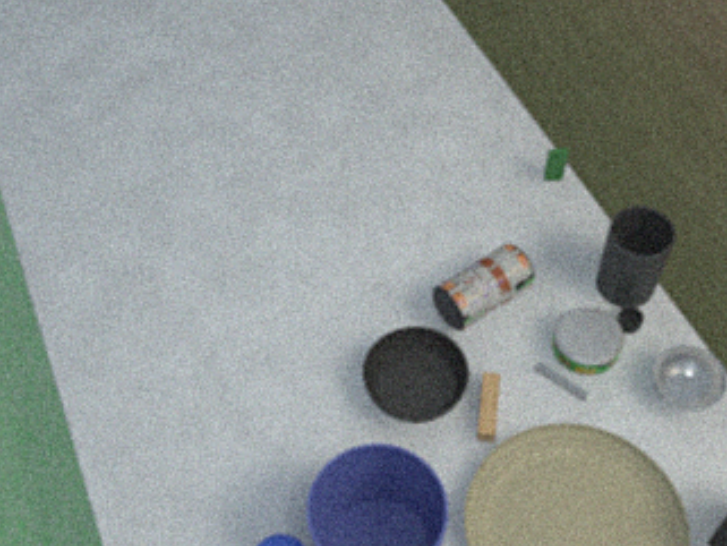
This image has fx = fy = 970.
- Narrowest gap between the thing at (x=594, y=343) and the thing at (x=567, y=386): 1.6 cm
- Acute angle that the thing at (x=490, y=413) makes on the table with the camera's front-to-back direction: 11 degrees
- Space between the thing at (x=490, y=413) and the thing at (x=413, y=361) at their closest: 1.9 cm
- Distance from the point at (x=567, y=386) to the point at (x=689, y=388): 14.9 cm
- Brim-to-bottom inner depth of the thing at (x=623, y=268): 10.9 cm
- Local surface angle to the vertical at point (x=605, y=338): 89 degrees
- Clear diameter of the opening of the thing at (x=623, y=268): 7.4 cm
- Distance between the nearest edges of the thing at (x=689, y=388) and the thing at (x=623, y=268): 8.2 cm
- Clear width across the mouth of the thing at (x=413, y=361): 12.5 cm
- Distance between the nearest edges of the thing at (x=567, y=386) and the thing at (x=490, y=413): 4.7 cm
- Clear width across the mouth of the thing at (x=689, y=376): 8.2 cm
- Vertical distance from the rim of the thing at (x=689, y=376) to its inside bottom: 3.2 cm
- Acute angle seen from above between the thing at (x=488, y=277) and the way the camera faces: 58 degrees
